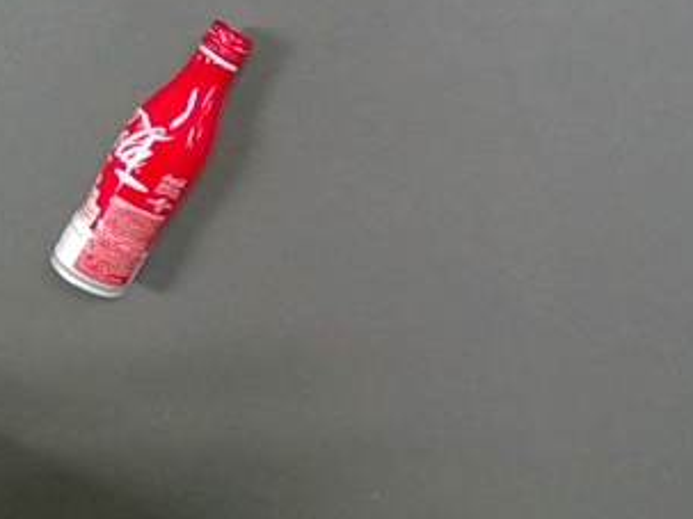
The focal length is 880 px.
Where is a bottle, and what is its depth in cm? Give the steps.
Position in the image: (163, 149)
Endpoints: (78, 287), (232, 30)
Apparent span = √((232 − 78)² + (287 − 30)²) = 300 px
Actual span ≈ 18.7 cm
Distance = focal length × actual span / apparent span = 880 × 18.7 / 300 = 54.9 cm
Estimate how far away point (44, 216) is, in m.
0.589
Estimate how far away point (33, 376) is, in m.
0.610
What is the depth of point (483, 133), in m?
0.583
